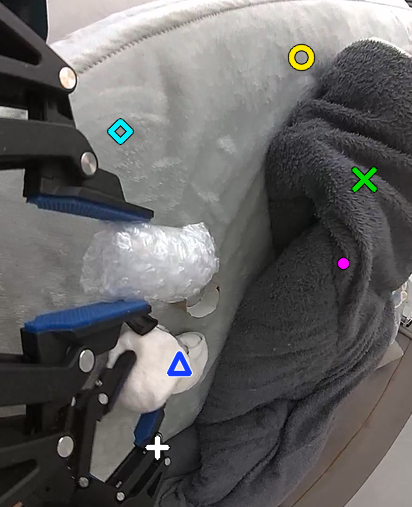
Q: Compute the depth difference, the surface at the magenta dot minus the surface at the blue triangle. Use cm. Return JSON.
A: {"estimate_cm": 3}
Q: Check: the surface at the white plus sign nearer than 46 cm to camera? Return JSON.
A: {"estimate": true}
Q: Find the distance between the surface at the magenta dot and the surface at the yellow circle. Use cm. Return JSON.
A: {"estimate_cm": 23}
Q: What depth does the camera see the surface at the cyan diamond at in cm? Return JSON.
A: {"estimate_cm": 18}
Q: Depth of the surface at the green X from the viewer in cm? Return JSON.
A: {"estimate_cm": 23}
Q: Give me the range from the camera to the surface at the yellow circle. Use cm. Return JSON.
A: {"estimate_cm": 26}
